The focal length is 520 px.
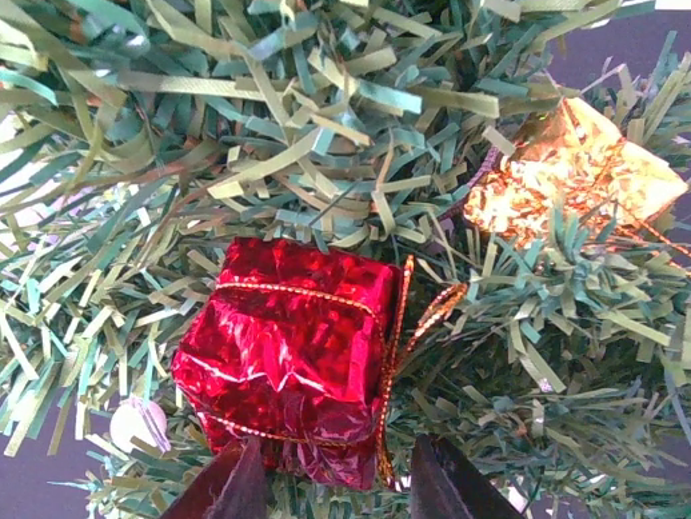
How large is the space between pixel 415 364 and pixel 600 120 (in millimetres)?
61

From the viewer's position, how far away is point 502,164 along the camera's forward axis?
107mm

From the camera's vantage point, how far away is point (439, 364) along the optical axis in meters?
0.096

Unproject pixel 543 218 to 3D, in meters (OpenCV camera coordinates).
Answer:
(0.039, -0.008, 0.105)

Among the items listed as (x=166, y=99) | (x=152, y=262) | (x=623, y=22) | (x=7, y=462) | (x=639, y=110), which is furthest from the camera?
(x=623, y=22)

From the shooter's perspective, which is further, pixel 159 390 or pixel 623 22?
pixel 623 22

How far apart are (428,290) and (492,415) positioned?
2.7 centimetres

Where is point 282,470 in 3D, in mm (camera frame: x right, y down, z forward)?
(-12, 39, 94)

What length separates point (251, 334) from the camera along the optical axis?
0.276ft

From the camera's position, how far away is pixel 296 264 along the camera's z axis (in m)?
0.093

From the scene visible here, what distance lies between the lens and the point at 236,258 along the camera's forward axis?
9.4 centimetres

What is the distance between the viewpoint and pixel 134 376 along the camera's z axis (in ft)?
0.361

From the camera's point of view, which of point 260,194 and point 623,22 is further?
point 623,22

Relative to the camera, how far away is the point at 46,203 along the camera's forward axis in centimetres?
7.5

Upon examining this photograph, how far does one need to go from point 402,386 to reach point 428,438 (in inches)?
0.54

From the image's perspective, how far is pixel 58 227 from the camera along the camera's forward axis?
9.8cm

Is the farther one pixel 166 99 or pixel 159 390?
pixel 159 390

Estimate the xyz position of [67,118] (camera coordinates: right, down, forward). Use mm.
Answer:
(-37, -19, 68)

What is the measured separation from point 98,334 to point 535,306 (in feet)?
0.278

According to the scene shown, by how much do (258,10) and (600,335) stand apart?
72 millimetres

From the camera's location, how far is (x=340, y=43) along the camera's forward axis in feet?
0.223

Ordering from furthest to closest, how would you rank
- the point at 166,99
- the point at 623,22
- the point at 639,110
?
the point at 623,22 > the point at 639,110 > the point at 166,99
